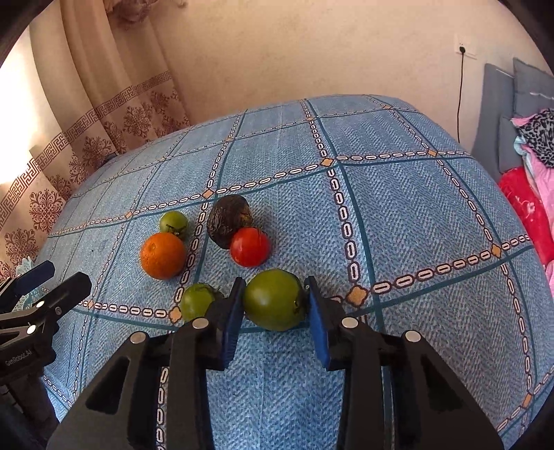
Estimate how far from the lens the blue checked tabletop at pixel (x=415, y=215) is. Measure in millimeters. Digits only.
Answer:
138
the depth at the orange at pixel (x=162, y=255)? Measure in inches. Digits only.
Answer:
5.6
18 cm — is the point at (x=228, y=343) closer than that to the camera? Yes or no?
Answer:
yes
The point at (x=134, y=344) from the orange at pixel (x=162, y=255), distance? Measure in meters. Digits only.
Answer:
0.095
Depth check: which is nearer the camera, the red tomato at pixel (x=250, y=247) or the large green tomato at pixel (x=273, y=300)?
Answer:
large green tomato
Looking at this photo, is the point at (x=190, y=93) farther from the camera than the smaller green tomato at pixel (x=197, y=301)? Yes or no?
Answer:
yes
